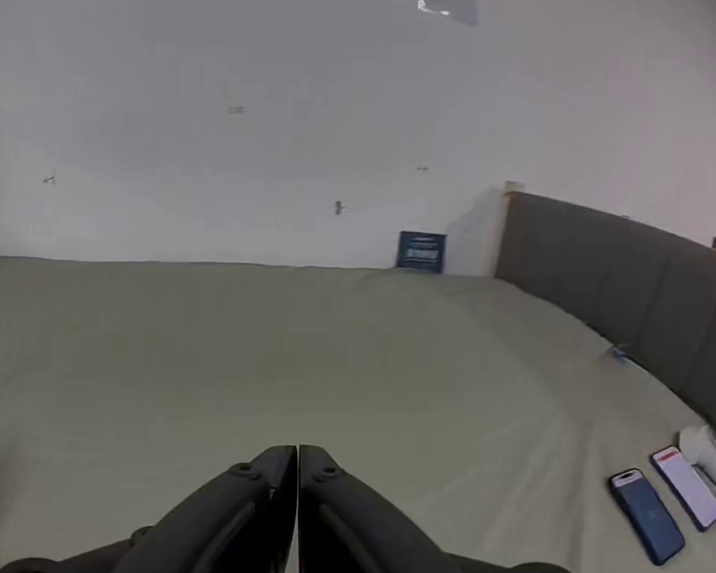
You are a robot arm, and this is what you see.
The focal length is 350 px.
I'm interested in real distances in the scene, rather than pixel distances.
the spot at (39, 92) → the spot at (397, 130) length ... 119.8 centimetres.
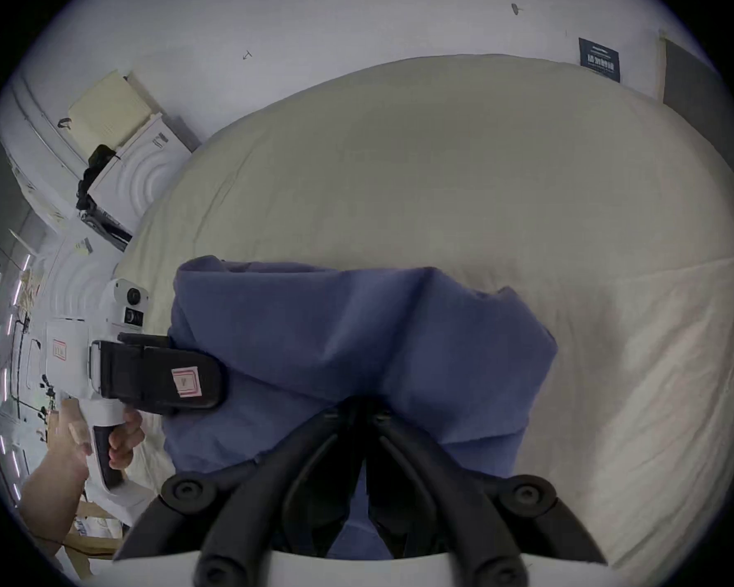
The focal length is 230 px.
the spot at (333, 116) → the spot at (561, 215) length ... 35.5 centimetres.
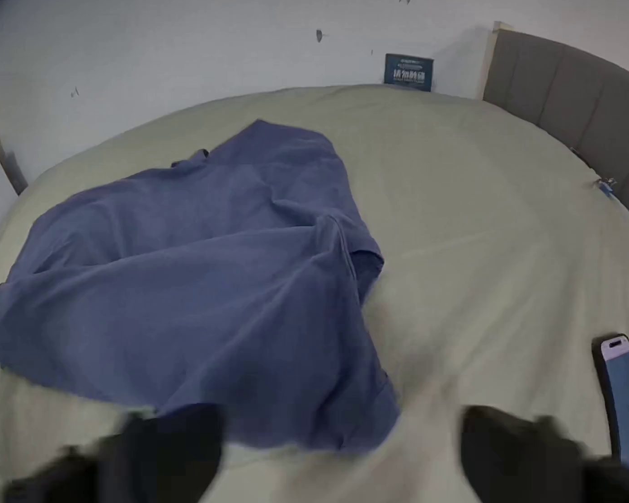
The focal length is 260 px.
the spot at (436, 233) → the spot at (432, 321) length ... 9.4 centimetres.
